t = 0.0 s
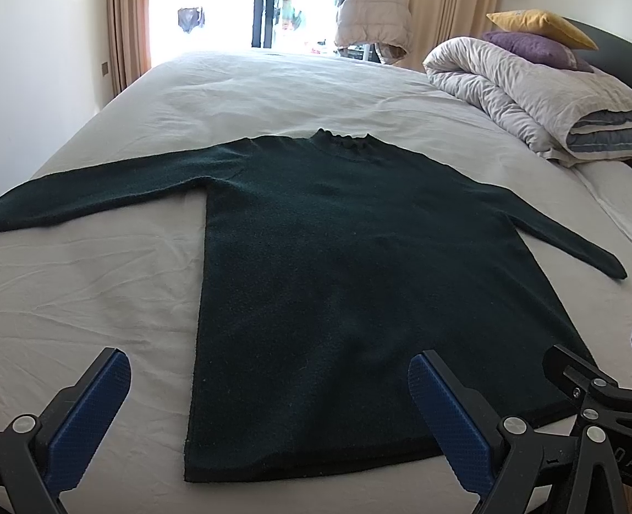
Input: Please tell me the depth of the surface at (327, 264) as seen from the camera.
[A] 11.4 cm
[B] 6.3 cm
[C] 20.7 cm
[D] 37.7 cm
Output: D
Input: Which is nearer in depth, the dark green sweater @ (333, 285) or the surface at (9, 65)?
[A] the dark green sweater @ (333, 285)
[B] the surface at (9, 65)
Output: A
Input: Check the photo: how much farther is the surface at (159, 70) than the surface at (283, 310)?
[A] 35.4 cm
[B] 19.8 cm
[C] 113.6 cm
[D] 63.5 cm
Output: D
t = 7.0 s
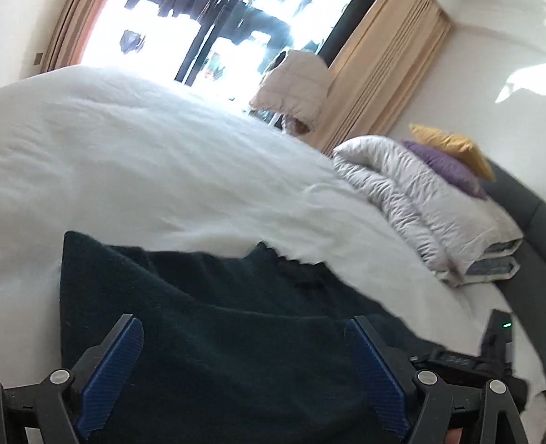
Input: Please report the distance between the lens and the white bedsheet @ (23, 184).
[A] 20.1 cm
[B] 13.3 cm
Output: A
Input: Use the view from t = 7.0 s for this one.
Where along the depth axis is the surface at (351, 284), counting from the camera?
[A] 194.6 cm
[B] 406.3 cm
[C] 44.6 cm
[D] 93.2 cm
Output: C
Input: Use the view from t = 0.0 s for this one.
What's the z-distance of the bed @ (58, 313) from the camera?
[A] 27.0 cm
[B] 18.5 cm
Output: A
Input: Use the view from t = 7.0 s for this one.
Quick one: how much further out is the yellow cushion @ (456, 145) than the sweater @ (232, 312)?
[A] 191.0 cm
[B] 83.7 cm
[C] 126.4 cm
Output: B
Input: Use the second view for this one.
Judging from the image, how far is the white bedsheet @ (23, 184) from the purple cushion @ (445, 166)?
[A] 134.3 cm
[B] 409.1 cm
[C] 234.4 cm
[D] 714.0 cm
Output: A
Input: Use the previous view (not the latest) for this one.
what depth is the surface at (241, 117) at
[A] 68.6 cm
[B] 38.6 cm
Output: A
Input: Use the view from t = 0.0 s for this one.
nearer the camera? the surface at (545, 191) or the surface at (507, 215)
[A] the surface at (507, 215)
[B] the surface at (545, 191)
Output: A
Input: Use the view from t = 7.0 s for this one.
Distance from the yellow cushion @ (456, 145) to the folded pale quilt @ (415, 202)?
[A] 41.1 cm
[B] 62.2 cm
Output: A
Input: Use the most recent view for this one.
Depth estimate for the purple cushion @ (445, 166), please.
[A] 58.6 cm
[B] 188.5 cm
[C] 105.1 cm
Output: C
